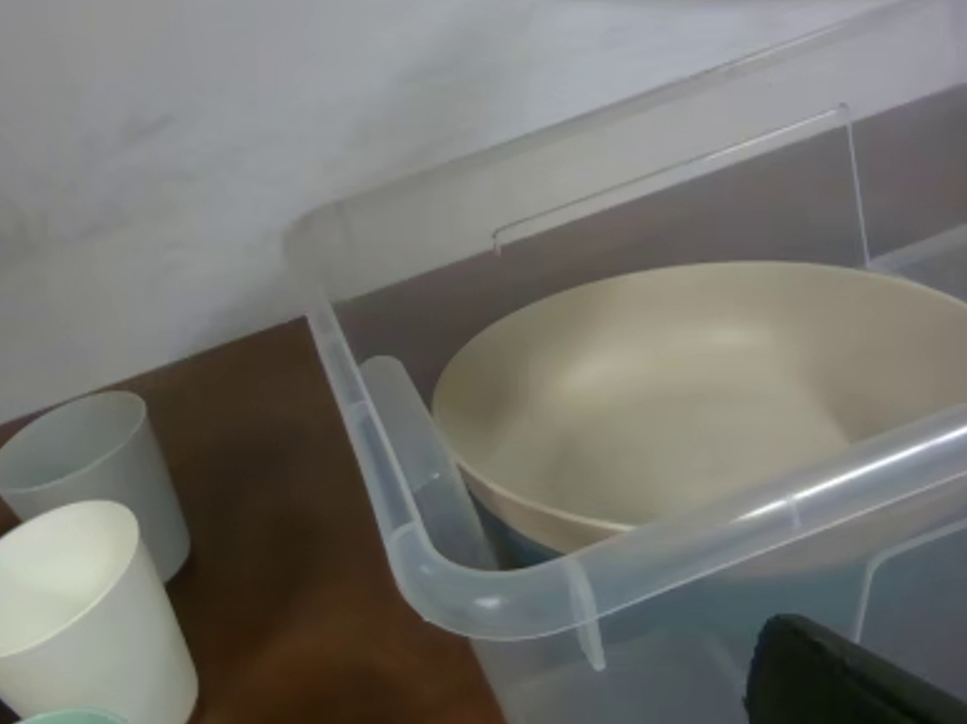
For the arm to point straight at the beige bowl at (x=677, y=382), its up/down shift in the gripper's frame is 0.094 m down.
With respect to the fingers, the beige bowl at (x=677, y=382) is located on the right.
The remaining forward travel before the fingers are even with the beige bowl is 0.261 m.
